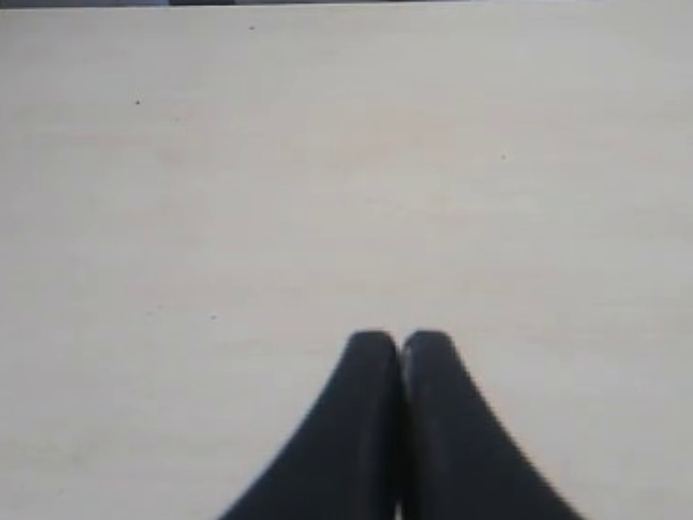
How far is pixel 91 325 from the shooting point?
0.414 meters

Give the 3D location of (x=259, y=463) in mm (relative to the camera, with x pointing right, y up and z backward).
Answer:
(-31, -73, -347)

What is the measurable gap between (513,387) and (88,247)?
22.2 centimetres

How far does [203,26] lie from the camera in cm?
66.6

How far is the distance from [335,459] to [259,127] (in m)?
0.466

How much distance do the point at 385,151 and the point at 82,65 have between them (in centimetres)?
24.6

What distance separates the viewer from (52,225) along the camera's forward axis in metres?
0.478

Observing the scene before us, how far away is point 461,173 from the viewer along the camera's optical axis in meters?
0.482

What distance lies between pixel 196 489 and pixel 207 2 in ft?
2.529

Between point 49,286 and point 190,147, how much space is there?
0.412 ft

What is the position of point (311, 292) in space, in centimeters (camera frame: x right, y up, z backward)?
(-1.6, -1.4, -41.8)

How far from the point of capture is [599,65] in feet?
1.849

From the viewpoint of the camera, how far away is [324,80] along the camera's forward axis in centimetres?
58.0

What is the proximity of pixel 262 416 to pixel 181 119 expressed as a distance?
0.250m

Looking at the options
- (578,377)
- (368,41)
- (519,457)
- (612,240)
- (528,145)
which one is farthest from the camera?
(368,41)

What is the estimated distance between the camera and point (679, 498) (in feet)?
1.038

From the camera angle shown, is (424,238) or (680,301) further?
(424,238)

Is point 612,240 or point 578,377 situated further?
point 612,240

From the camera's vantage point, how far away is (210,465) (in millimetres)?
349

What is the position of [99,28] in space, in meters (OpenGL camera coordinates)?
(-0.184, 0.172, -0.678)

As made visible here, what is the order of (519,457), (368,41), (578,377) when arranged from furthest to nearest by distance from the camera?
1. (368,41)
2. (578,377)
3. (519,457)

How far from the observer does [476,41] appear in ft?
1.995

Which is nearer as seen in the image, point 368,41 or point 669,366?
point 669,366
